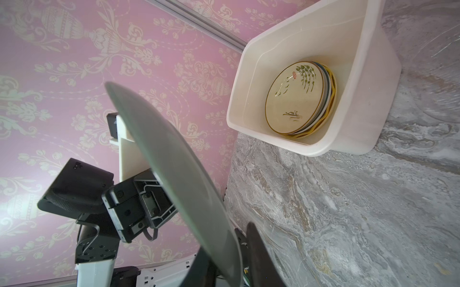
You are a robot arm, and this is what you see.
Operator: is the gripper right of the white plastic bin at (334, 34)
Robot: no
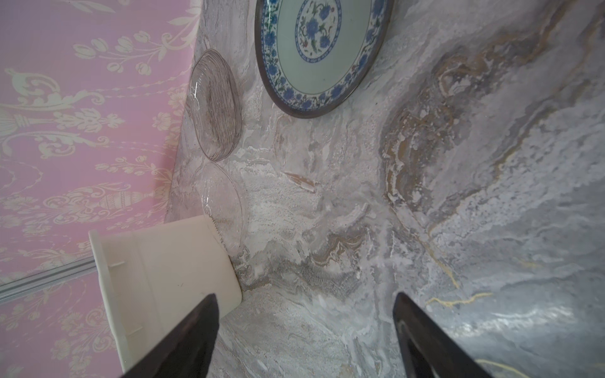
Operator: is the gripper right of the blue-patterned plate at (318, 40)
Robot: no
